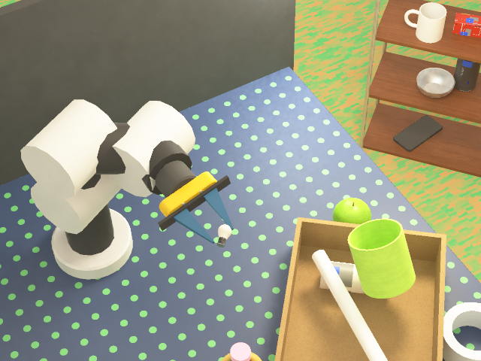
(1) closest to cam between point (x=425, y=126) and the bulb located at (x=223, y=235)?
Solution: The bulb located at (x=223, y=235).
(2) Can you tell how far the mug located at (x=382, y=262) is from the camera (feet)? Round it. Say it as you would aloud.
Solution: Five feet.
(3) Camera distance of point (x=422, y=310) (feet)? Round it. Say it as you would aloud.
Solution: Five feet.
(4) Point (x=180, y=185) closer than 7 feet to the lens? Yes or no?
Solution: Yes.
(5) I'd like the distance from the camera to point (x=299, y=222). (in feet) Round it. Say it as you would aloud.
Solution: Five feet.
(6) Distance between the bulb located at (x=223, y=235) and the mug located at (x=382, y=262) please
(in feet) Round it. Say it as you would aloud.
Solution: One foot.
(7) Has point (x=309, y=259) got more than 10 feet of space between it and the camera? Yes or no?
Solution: No.
